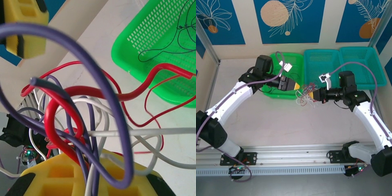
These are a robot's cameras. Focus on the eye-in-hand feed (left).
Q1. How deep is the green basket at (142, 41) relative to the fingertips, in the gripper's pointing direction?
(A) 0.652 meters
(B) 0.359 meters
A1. B

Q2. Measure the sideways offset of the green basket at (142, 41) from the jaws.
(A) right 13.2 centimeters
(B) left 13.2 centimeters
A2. A

